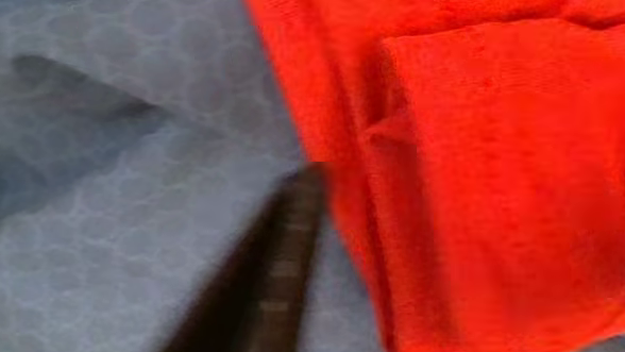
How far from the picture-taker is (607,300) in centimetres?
12.9

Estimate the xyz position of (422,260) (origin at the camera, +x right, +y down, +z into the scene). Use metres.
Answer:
(0.022, 0.016, 0.133)

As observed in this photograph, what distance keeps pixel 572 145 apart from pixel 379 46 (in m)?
0.041

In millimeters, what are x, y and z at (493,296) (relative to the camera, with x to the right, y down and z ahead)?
(35, 23, 129)

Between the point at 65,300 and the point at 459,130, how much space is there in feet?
0.310

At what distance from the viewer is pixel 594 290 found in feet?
0.423

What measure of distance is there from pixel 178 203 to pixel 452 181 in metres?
0.060

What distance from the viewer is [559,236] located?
0.128 metres

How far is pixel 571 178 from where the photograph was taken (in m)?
0.128

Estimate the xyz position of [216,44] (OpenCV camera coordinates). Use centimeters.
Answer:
(-1.8, -2.5, 14.0)

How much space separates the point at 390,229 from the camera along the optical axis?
13.3 centimetres

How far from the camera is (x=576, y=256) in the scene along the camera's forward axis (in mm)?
129

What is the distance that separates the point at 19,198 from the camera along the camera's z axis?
0.160 meters

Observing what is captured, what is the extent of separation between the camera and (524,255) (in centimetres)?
12.8

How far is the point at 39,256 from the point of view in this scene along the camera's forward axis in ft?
0.516

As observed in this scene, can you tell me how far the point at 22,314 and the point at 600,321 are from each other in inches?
4.87

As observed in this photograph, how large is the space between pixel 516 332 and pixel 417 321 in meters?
0.020

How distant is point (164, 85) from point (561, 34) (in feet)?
0.252
